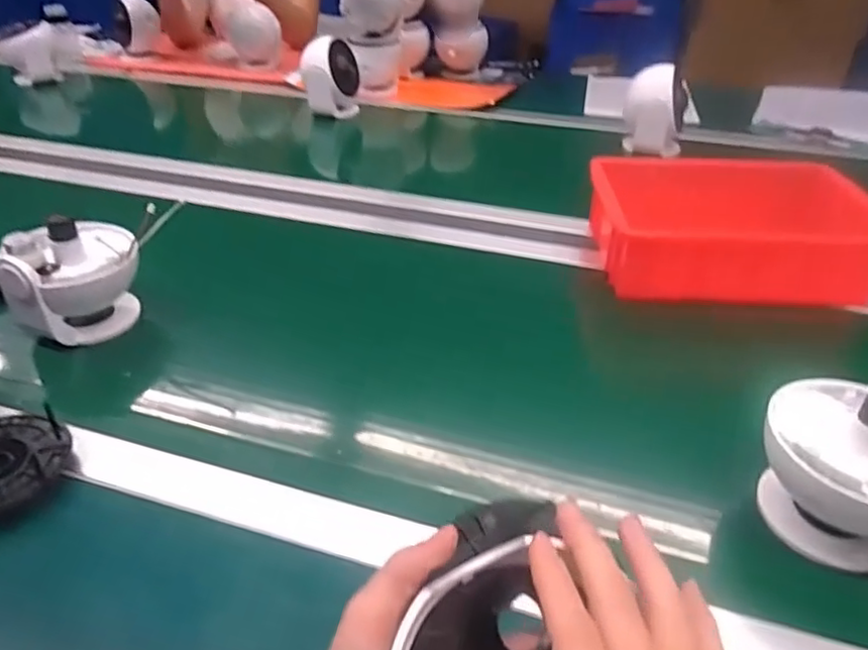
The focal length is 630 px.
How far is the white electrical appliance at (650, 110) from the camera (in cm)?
101.1
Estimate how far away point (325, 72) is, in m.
1.122
